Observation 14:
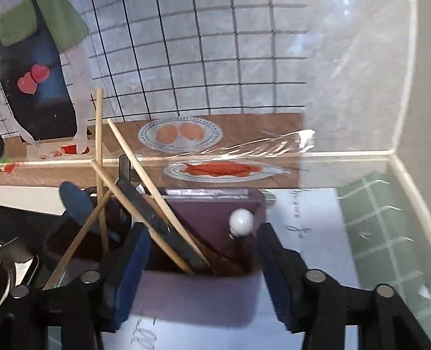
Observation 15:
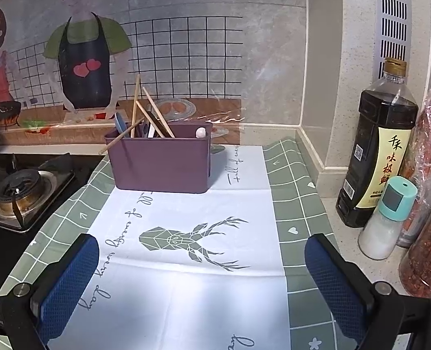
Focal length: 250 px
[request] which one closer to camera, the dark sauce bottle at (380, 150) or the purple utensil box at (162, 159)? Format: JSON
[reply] {"value": "dark sauce bottle"}
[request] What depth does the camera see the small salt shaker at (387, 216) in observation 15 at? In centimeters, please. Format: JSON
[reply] {"value_cm": 27.4}
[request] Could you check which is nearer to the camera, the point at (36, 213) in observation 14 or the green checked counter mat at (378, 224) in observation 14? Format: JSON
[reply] {"value": "green checked counter mat at (378, 224) in observation 14"}
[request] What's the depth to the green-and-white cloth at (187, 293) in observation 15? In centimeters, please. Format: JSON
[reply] {"value_cm": 27.7}
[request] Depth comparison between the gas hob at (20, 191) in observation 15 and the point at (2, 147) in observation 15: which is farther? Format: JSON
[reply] {"value": "point at (2, 147) in observation 15"}
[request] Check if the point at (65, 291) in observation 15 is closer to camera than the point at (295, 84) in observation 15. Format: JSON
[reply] {"value": true}
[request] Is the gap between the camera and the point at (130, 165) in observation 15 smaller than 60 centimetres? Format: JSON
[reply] {"value": true}
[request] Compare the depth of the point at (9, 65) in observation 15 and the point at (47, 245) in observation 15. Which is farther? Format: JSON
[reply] {"value": "point at (9, 65) in observation 15"}
